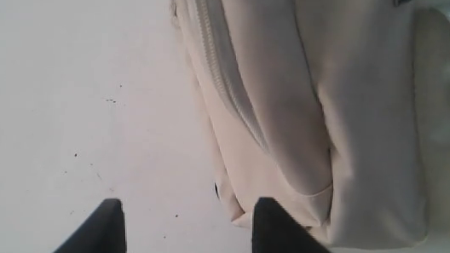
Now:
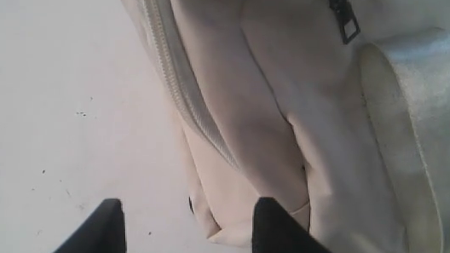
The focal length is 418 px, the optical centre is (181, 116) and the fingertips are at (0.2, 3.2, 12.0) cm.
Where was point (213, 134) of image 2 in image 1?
[247, 112]
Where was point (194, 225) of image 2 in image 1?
[220, 208]
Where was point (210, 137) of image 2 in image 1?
[244, 116]
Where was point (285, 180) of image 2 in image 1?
[311, 161]
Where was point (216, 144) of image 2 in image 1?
[249, 123]
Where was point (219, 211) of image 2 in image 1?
[242, 196]
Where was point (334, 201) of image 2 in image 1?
[356, 183]
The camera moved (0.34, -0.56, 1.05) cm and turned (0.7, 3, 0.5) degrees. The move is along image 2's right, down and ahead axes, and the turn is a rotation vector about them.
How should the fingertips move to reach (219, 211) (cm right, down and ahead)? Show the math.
Same point in image 1: (242, 196)
Lens distortion: small
Corrected for the turn = (242, 196) rotated by (-0.7, -3, -0.5) degrees = (221, 200)
Parallax in y = 200 - 211 = -11 px
Pixels from centre = 200 - 116 = 84 px
Depth = (focal length × move down - pixels from centre × move ahead) / parallax = (418 × (-0.56) - 84 × 1.05) / (-11) = (-234.08 - 88.2) / (-11) = -322.28 / (-11) = 29.3 cm
Right of the camera = (x - centre x) × depth / focal length = (219 - 181) × 29.3 / 418 = 2.7 cm
Down from the camera = (y - centre y) × depth / focal length = (211 - 116) × 29.3 / 418 = 6.7 cm
Offset = (right, down, depth) - fingertips = (2.7, 6.7, 29.3) - (0.2, 3.2, 12.0) = (2.5, 3.5, 17.3) cm
Between the fingers? no
